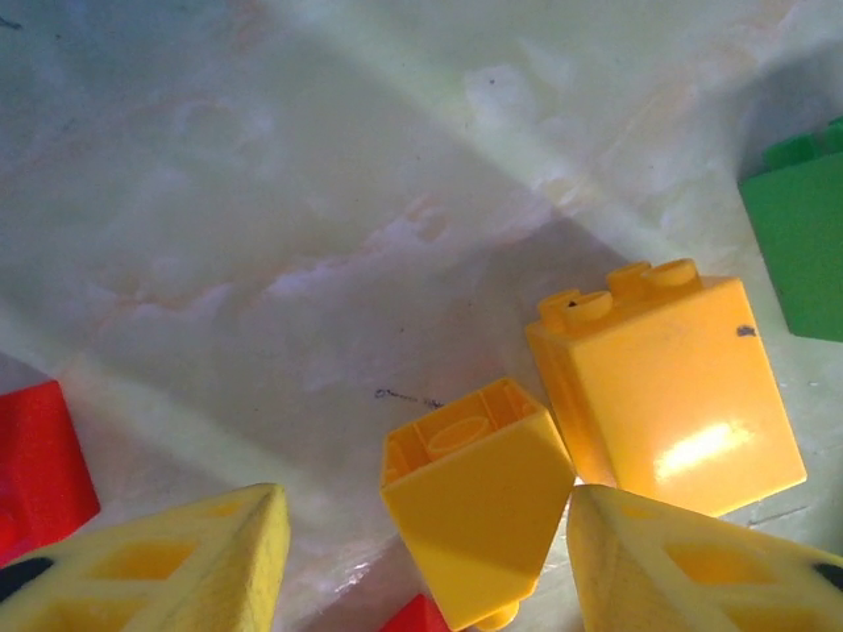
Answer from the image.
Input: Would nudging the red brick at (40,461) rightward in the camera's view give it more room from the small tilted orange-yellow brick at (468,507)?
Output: no
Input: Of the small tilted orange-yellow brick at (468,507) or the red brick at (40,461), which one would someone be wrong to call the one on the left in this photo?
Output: the small tilted orange-yellow brick
